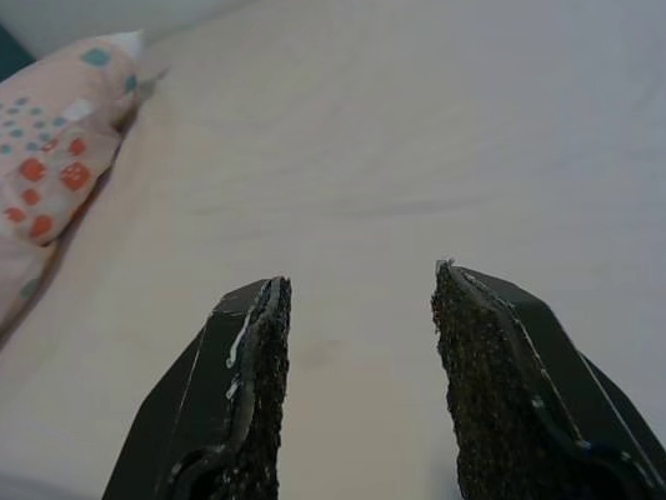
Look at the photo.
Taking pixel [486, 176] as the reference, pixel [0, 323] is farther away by 172 millimetres.
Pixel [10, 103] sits 644 millimetres from the camera.
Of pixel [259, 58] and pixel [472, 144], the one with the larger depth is pixel [259, 58].
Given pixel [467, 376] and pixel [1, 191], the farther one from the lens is pixel [1, 191].
